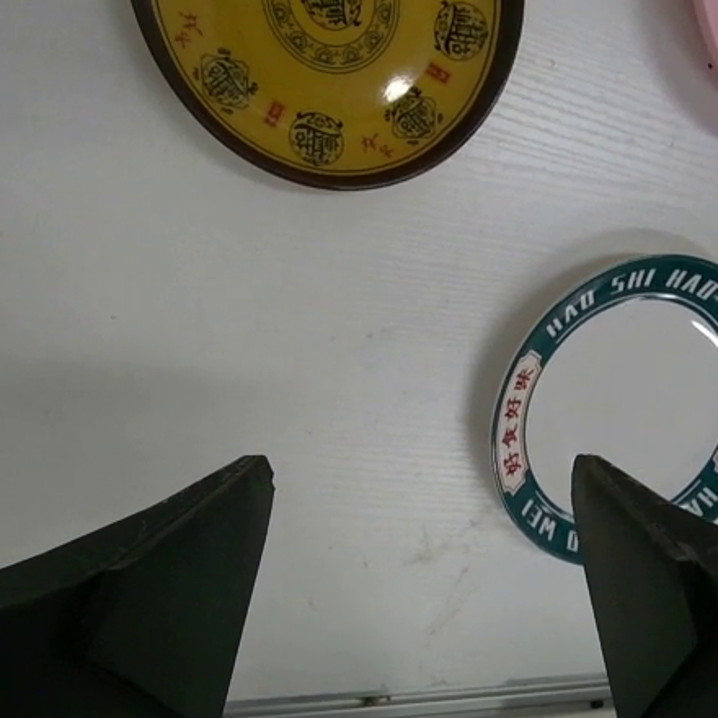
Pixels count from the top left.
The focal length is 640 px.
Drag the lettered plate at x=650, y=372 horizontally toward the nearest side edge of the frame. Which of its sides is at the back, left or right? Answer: left
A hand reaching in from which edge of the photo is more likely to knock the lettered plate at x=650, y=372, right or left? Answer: right
